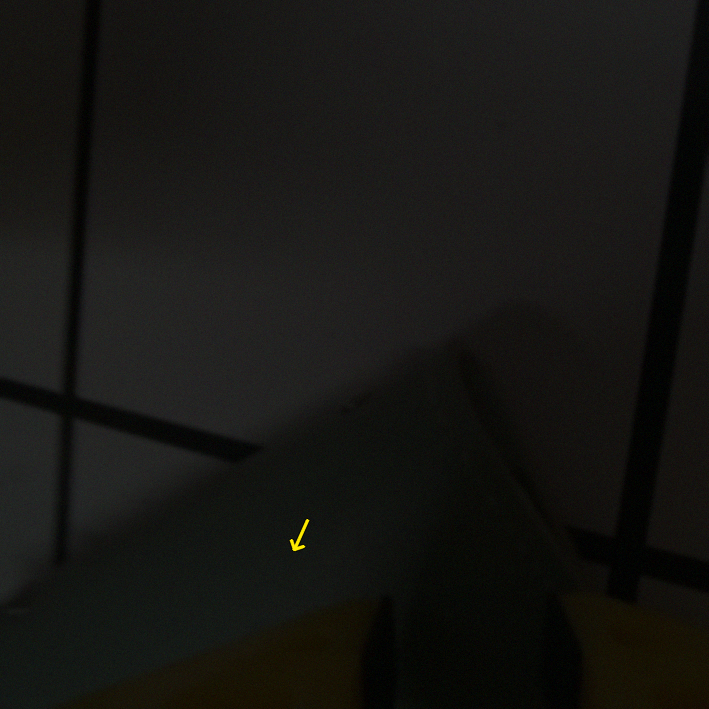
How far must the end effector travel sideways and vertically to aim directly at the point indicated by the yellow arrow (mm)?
left: 23, up: 2
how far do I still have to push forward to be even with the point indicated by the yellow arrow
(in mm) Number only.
13
